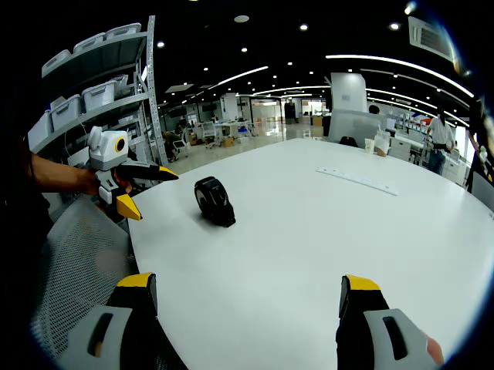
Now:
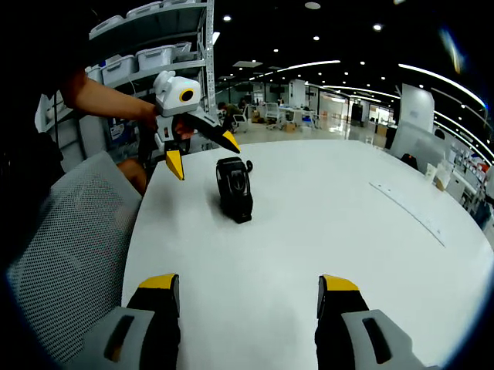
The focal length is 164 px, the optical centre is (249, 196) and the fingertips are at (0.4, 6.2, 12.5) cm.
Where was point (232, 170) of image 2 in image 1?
[212, 187]
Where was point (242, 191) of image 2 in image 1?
[223, 201]
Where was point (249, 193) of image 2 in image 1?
[228, 202]
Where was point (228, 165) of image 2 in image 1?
[207, 184]
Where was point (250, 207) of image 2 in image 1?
[232, 212]
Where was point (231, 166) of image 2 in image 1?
[209, 185]
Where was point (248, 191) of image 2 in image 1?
[227, 201]
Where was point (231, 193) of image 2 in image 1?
[216, 205]
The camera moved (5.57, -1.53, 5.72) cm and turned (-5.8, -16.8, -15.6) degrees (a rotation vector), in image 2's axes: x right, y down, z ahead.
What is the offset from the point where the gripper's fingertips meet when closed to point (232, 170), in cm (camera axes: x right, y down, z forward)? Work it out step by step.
Same point in image 1: (212, 187)
Lens distortion: small
With the camera's turn undone = (212, 187) rotated by (5.8, 16.8, 15.6) degrees = (266, 168)
Parallax in x = 266 − 232 = 34 px
Pixels from centre = 266 − 249 = 17 px
Depth = (focal length × move right − pixels from centre × move ahead) / parallax = (164 × 5.57 − 17 × 5.72) / 34 = (913.48 − 97.24) / 34 = 816.24 / 34 = 24.0 cm
Right of the camera = (x − centre x) × depth / focal length = (232 − 249) × 24.0 / 164 = -2.5 cm
Down from the camera = (y − centre y) × depth / focal length = (170 − 196) × 24.0 / 164 = -3.8 cm
Offset = (right, down, depth) − fingertips = (-2.5, -3.8, 24.0) − (0.4, 6.2, 12.5) = (-2.9, -10.0, 11.5) cm
Between the fingers? no
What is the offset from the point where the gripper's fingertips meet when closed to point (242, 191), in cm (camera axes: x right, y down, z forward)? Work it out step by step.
Same point in image 1: (223, 201)
Lens distortion: small
With the camera's turn undone = (223, 201) rotated by (5.8, 16.8, 15.6) degrees = (273, 184)
Parallax in x = 273 − 242 = 31 px
Pixels from centre = 273 − 249 = 24 px
Depth = (focal length × move right − pixels from centre × move ahead) / parallax = (164 × 5.57 − 24 × 5.72) / 31 = (913.48 − 137.28) / 31 = 776.2 / 31 = 25.0 cm
Right of the camera = (x − centre x) × depth / focal length = (242 − 249) × 25.0 / 164 = -1.1 cm
Down from the camera = (y − centre y) × depth / focal length = (191 − 196) × 25.0 / 164 = -0.8 cm
Offset = (right, down, depth) − fingertips = (-1.1, -0.8, 25.0) − (0.4, 6.2, 12.5) = (-1.5, -7.0, 12.5) cm
Between the fingers? no
